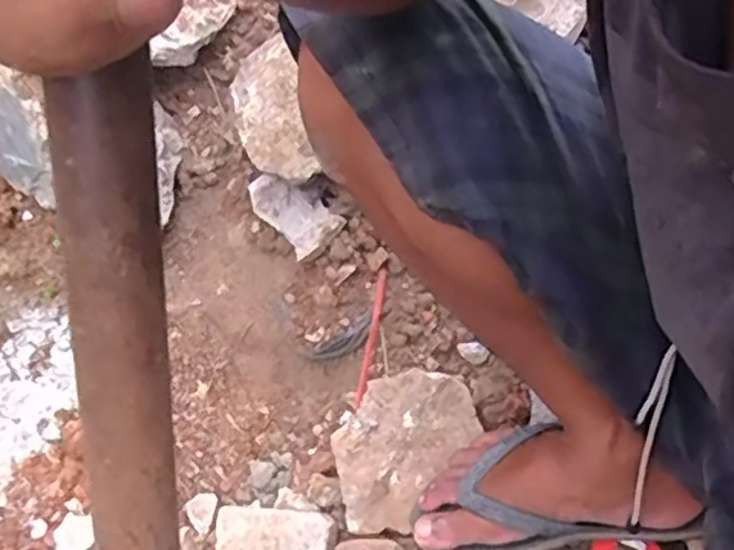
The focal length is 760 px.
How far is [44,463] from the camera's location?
2.523ft

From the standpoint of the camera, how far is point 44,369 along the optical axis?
822mm

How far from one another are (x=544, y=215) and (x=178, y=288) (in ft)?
1.521

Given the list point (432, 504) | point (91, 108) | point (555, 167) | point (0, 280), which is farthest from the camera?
point (0, 280)

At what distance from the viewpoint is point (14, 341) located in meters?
0.827

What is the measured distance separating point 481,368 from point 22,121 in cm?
50.7

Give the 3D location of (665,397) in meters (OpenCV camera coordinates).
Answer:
(0.193, 0.079, 0.492)

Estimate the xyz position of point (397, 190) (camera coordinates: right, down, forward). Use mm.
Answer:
(20, -54, 485)

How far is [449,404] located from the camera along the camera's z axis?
725mm

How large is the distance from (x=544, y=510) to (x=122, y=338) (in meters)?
0.502

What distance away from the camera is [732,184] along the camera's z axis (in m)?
0.230

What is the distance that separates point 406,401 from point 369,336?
7.7 centimetres

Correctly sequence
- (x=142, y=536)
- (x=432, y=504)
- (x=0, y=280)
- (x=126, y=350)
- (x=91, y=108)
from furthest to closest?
1. (x=0, y=280)
2. (x=432, y=504)
3. (x=142, y=536)
4. (x=126, y=350)
5. (x=91, y=108)

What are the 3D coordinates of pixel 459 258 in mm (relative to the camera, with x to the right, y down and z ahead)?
(61, -11, 504)

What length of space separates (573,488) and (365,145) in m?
0.314

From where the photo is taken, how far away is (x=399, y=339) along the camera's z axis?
75.9cm

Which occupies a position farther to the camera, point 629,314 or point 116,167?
point 629,314

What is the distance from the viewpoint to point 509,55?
45.5 centimetres

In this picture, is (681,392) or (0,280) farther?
(0,280)

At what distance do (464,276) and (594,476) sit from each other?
0.194m

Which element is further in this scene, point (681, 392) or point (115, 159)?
point (681, 392)

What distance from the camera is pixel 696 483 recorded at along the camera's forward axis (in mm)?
511

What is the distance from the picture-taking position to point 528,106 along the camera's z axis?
455 mm
